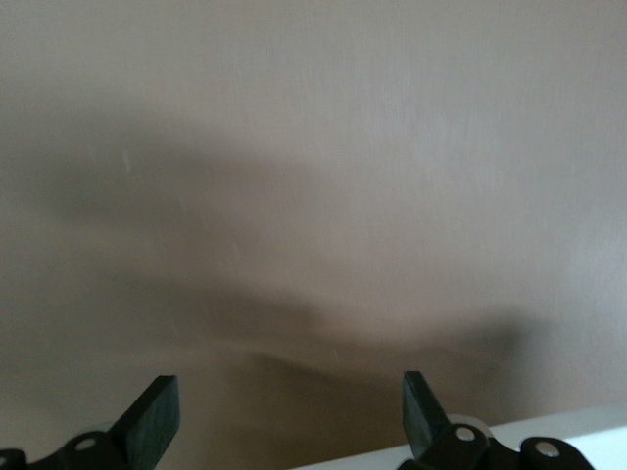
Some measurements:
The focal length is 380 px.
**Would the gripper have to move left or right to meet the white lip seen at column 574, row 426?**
Right.

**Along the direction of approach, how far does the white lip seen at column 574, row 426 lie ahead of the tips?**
2.8 centimeters.

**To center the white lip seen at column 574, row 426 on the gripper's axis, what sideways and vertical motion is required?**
Right by 14.4 centimeters / down by 3.7 centimeters.

